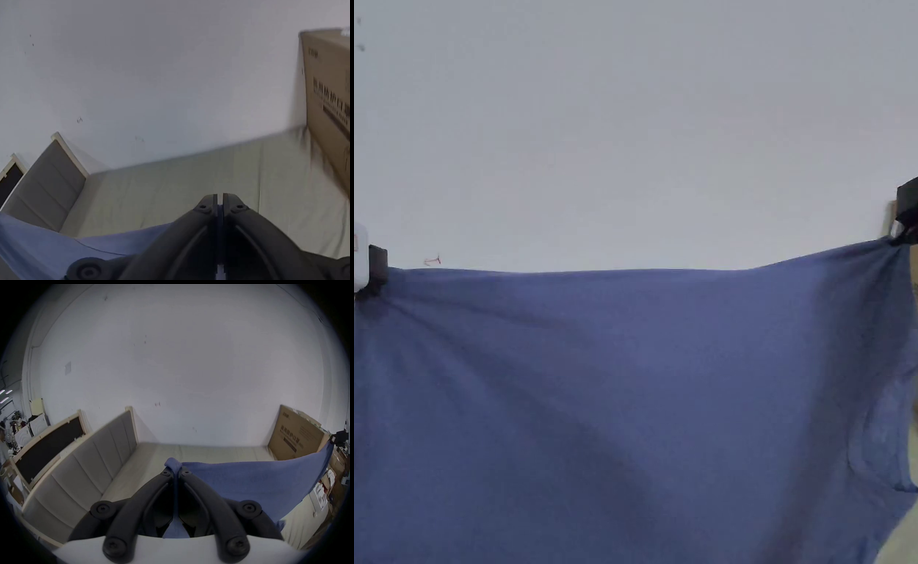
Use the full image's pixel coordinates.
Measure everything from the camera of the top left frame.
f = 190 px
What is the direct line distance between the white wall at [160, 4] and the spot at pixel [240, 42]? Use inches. 14.8 in.
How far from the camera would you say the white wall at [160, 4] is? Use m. 0.630 m.
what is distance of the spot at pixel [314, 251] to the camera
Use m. 0.398 m.
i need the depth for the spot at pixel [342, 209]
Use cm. 43.6 cm.
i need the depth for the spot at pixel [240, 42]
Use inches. 26.2 in.
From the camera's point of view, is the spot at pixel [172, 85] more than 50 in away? No.
